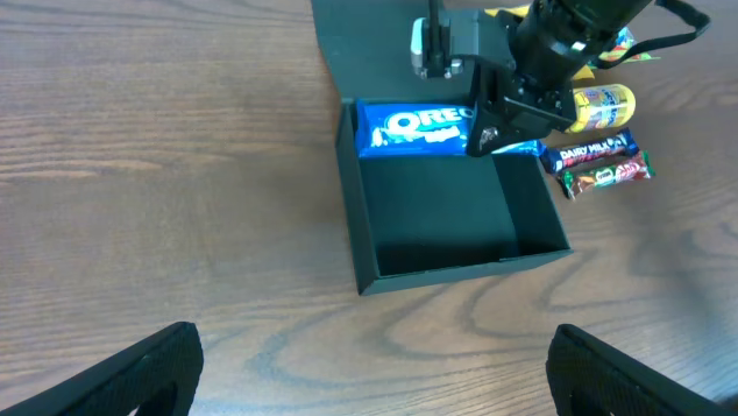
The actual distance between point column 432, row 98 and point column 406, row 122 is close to 11 cm.
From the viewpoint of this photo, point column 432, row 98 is 46 cm away.
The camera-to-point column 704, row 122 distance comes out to 57 cm.
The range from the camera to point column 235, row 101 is 45 cm.
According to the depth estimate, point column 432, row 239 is 42 cm from the camera.
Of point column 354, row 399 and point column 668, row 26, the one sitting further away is point column 668, row 26.
